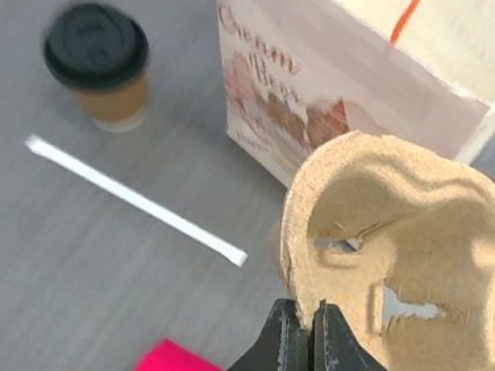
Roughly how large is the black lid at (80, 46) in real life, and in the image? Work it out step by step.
Physical size: about 8.5 cm
Opposite edges: (44, 46), (148, 46)
Size in pixels = 148 - 44 = 104 px
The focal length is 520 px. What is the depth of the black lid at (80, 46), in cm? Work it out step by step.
Depth = focal length * physical size / size in pixels = 520 * 8.5 / 104 = 42.5 cm
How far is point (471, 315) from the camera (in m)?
0.181
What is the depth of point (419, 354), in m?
0.191
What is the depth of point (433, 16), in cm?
36.7
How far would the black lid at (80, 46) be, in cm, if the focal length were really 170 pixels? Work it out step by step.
Depth = focal length * physical size / size in pixels = 170 * 8.5 / 104 = 13.9 cm
